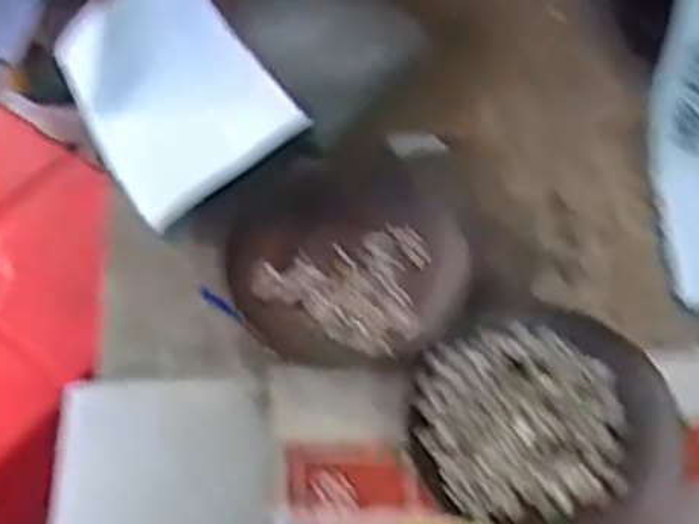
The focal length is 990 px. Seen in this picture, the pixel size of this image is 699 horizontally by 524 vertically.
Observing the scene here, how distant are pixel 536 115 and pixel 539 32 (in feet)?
0.191

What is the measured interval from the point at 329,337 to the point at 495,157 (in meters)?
0.154

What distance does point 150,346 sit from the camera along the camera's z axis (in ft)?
1.497

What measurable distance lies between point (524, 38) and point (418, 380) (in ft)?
0.808

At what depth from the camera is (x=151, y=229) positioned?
0.492m

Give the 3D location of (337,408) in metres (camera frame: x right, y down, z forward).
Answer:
(-0.005, 0.064, 0.435)

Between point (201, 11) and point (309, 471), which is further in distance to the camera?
point (201, 11)

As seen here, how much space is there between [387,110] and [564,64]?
4.49 inches

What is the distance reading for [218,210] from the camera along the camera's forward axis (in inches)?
19.11

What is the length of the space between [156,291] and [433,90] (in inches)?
7.81

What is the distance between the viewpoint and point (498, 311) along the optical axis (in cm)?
45.7

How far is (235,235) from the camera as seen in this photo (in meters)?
0.478

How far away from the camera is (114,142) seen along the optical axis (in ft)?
1.664

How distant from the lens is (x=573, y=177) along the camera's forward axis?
20.92 inches

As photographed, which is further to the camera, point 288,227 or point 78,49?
point 78,49

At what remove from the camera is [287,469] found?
16.66 inches

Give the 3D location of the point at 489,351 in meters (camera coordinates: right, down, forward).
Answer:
(0.063, 0.040, 0.448)

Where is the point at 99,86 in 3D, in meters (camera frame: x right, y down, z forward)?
(-0.132, -0.093, 0.525)

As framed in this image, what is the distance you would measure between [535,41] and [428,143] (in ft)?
0.349

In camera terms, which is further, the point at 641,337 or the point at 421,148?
the point at 421,148

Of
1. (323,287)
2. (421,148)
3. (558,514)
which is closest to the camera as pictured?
(558,514)

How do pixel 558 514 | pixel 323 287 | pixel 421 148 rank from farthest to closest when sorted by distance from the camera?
pixel 421 148 > pixel 323 287 > pixel 558 514

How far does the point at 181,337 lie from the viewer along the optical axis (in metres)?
0.459
